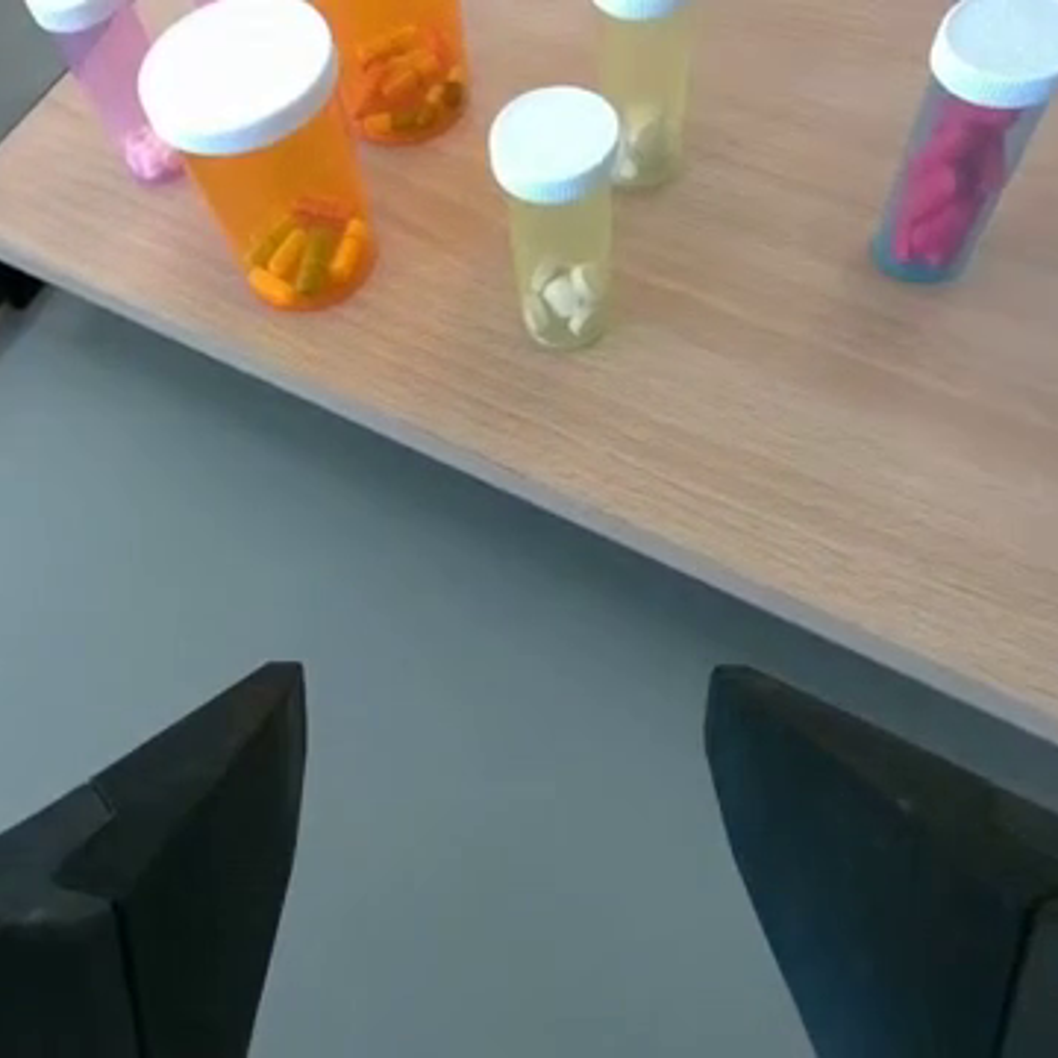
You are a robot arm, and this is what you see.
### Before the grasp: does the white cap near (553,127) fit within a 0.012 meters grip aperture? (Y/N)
N.

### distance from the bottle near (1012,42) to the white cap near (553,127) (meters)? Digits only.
0.089

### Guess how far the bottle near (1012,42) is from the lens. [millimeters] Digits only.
182

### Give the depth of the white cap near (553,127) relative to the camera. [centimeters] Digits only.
19.2

